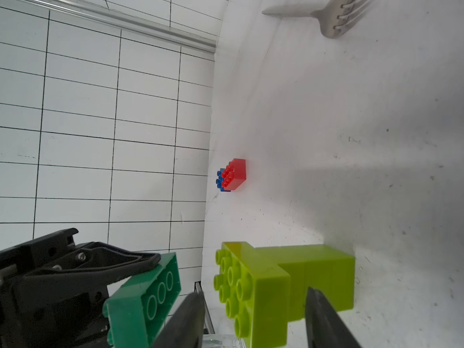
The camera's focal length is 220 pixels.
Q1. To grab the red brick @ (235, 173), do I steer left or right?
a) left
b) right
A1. a)

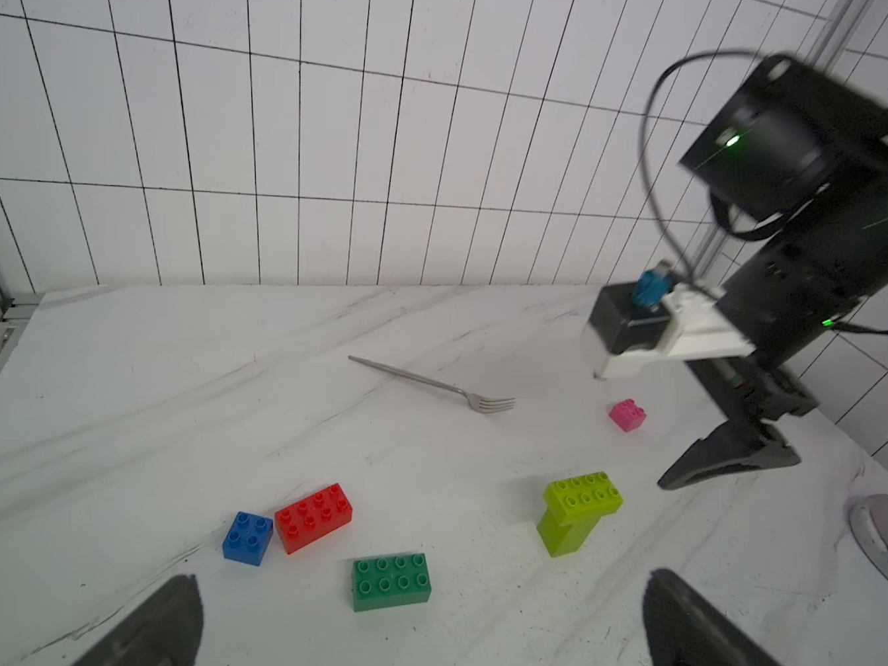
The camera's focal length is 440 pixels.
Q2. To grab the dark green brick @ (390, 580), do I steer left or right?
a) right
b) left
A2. b)

